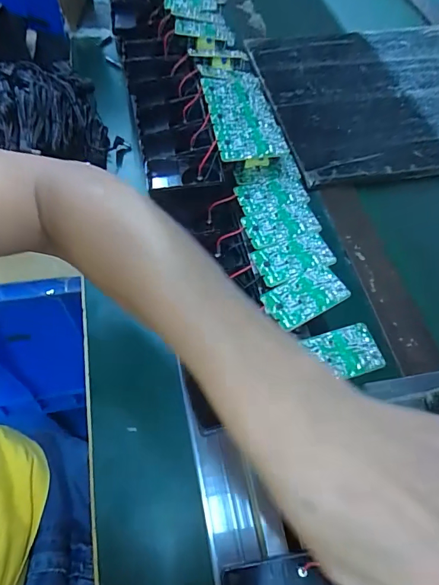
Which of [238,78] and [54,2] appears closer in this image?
[238,78]

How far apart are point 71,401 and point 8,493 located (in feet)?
1.09

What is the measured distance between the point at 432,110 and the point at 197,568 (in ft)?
2.13

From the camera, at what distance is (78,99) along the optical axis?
0.51m

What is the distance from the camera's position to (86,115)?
21.09 inches

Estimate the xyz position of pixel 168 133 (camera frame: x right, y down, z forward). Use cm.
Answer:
(-5.1, -15.9, 42.2)

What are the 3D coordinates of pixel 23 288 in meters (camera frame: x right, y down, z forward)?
(-0.215, -0.003, 0.449)

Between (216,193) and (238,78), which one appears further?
(238,78)

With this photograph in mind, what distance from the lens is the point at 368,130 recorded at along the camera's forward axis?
572 mm

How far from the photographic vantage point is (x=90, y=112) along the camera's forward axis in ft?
1.77

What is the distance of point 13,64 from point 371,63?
508 mm

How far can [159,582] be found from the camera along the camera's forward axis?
29.6cm

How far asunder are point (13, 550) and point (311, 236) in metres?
0.40

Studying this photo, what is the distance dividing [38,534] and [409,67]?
0.81m

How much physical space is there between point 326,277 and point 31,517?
0.37 m

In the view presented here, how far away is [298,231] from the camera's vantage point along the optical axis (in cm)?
35.7

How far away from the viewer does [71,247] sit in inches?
10.53

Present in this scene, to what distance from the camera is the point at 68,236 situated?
0.863ft

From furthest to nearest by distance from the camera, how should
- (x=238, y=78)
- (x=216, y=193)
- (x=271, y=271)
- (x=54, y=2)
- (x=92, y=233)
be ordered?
(x=54, y=2), (x=238, y=78), (x=216, y=193), (x=271, y=271), (x=92, y=233)

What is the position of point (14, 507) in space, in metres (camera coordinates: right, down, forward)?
(-0.202, 0.213, 0.385)

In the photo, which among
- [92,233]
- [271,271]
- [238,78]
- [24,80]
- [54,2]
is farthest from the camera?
[54,2]

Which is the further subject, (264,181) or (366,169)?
(366,169)

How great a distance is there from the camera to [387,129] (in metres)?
0.57
